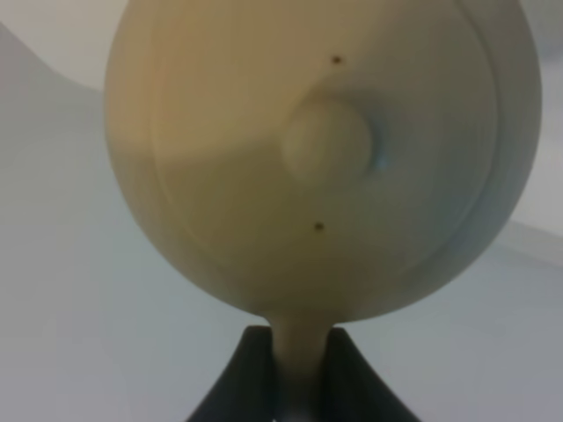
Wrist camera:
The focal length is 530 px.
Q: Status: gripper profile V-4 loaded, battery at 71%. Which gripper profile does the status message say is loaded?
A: The loaded gripper profile is V-4.
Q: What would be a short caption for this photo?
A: Round cream-coloured object by a dark gripper
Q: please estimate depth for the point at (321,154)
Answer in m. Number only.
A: 0.100
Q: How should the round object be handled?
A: Hold it firmly but gently, and move it slowly so it doesn't slip or knock into anything.
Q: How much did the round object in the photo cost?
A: I can't tell its price from the photo.
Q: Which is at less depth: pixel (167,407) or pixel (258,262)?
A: pixel (258,262)
